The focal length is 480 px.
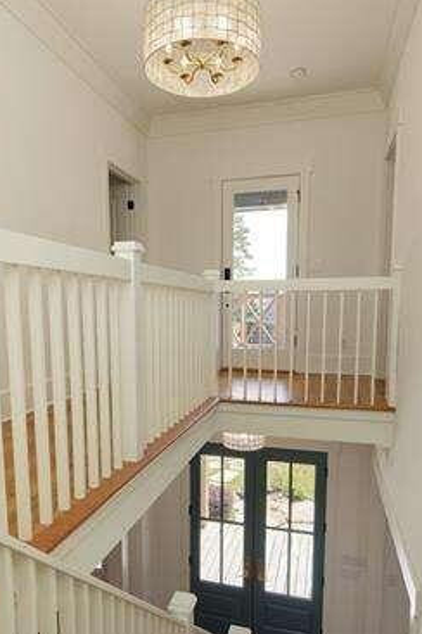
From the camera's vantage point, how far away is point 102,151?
4.30 m

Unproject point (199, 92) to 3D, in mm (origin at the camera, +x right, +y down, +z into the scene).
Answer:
(-68, -1229, 2799)

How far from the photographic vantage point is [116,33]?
3.68m

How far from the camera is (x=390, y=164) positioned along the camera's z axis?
180 inches

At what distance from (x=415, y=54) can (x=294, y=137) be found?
183 centimetres

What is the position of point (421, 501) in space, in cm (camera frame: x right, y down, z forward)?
(103, 92, 234)

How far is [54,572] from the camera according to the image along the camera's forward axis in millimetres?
1194

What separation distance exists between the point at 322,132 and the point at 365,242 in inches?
44.8

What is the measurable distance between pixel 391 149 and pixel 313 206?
849 mm

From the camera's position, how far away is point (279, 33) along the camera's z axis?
3.76 meters

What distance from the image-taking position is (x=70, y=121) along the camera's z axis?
3741 millimetres

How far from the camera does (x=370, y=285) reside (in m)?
3.38

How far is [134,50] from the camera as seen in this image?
391cm

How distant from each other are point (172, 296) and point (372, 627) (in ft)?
13.3

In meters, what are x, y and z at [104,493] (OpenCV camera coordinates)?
(-0.42, 0.69, 1.81)

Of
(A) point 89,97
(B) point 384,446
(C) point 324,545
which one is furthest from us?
(C) point 324,545

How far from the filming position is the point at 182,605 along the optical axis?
2.28m

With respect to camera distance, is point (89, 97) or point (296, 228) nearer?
point (89, 97)

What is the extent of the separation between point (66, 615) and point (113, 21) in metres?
3.68

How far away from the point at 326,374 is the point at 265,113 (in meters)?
2.63

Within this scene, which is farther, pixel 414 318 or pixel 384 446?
pixel 384 446

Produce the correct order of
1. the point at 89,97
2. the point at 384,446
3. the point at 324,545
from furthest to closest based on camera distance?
the point at 324,545 > the point at 89,97 > the point at 384,446

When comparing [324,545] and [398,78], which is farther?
[324,545]
